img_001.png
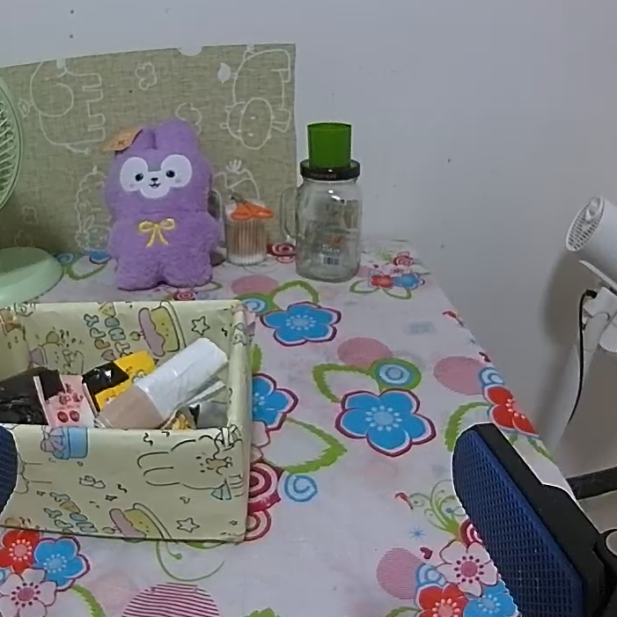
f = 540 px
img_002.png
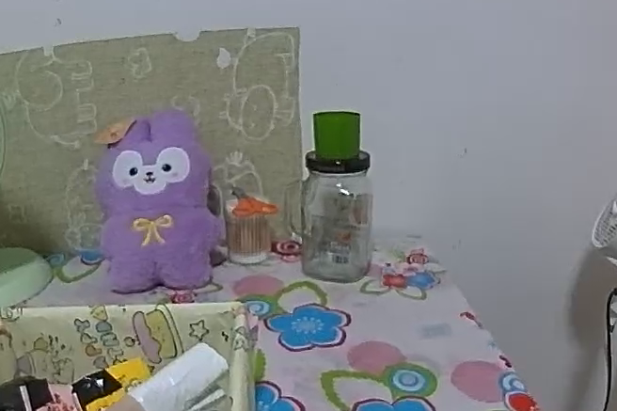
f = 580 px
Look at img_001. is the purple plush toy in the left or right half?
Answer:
Left
